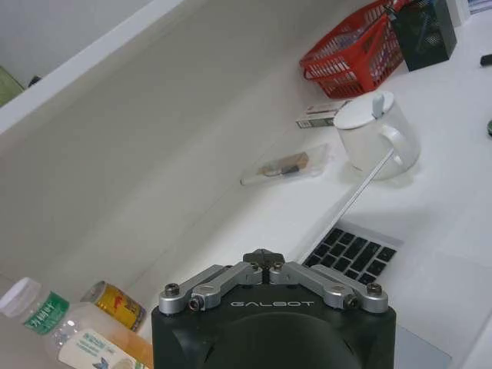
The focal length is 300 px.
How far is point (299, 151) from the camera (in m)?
0.635
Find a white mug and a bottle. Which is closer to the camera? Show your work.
White mug: pixel (371, 124), depth ≈ 37.9 cm
Bottle: pixel (82, 337), depth ≈ 33.8 cm
Compare the depths: 33.8 < 37.9
Answer: bottle
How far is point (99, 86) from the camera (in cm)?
53.3
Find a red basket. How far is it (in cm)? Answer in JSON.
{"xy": [349, 69], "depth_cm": 60.7}
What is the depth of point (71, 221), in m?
0.548
